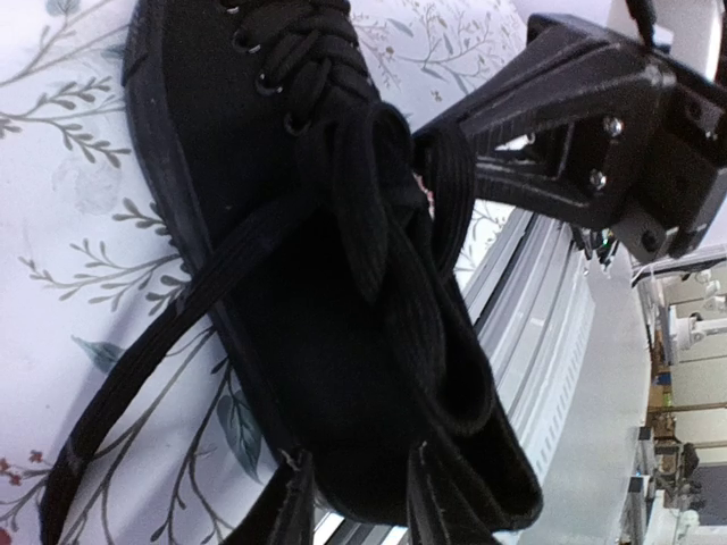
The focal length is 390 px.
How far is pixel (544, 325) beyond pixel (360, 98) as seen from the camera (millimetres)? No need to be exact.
My estimate is 178 mm.
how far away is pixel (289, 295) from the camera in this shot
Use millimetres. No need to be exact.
Maybe 93 mm.
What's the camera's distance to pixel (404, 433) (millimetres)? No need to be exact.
Roughly 90 mm from the viewpoint.
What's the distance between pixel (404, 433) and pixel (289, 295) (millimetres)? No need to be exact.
That's roughly 45 mm.
